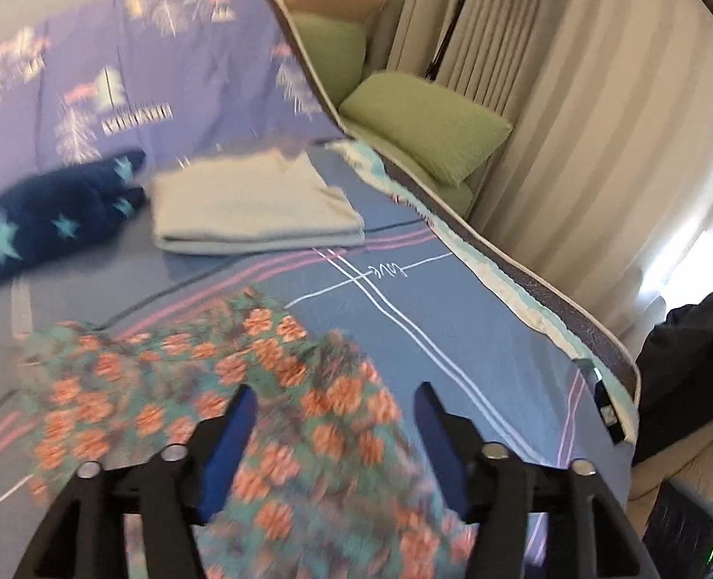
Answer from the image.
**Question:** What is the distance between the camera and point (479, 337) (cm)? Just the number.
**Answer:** 33.0

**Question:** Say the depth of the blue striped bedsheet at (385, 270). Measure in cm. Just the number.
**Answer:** 35.2

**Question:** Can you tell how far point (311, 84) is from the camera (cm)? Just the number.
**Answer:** 81.4

